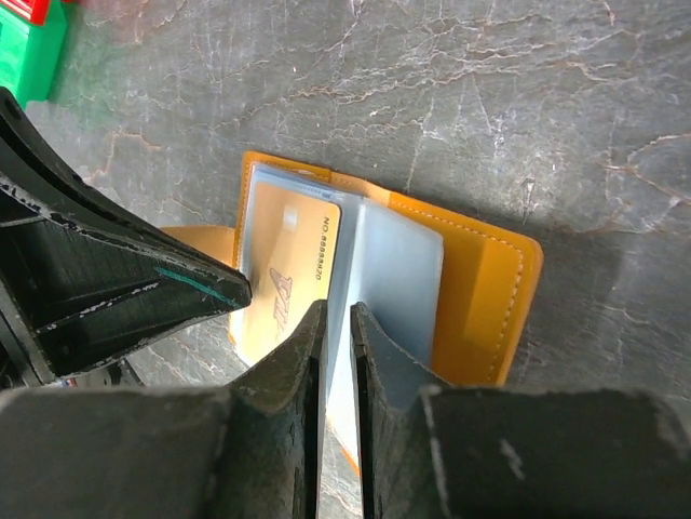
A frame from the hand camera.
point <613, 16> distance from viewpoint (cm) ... 10.7
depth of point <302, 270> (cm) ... 17.1
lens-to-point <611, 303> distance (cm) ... 11.4
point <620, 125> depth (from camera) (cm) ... 10.8
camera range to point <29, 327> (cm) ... 14.7
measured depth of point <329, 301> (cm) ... 16.2
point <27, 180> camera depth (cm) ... 13.8
